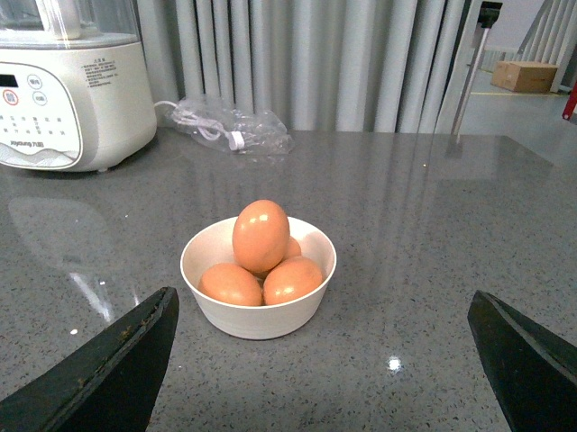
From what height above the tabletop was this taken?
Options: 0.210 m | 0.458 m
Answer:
0.210 m
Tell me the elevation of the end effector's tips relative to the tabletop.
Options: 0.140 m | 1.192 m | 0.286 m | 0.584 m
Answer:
0.140 m
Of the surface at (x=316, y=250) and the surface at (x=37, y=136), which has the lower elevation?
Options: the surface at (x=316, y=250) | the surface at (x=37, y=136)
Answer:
the surface at (x=316, y=250)
